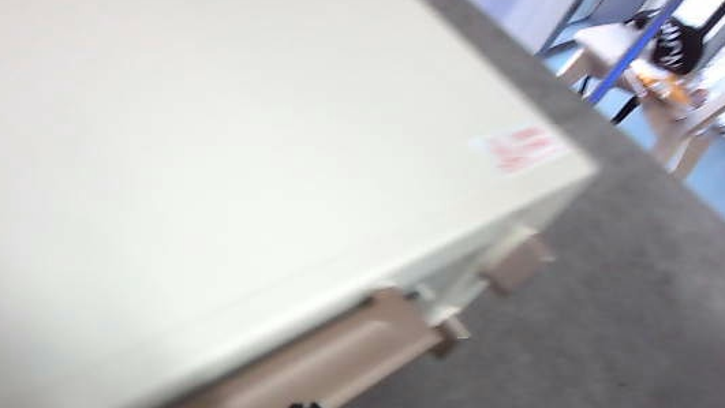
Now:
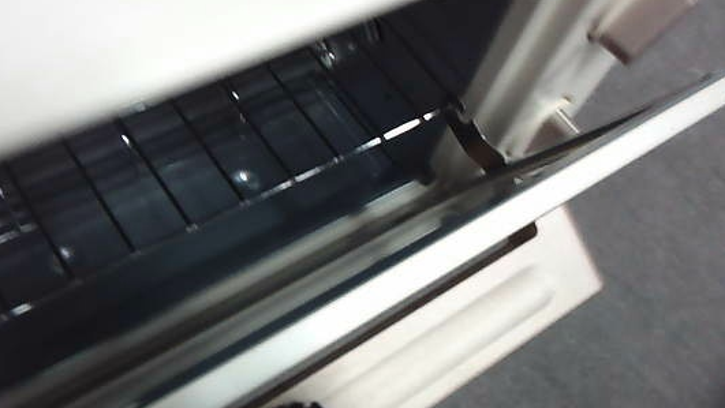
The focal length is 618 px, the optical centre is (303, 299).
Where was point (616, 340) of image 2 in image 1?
out of view
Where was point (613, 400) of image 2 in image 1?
out of view
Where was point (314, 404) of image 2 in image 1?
on the gripper
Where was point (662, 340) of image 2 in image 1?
out of view
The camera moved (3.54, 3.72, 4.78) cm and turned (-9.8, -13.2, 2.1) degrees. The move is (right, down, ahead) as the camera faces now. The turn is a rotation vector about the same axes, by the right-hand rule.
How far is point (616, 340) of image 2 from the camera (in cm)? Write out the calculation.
Same point in image 1: out of view, so can't triangulate
Depth ≈ 34.7 cm
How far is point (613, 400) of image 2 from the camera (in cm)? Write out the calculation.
Same point in image 1: out of view, so can't triangulate
Depth ≈ 33.1 cm
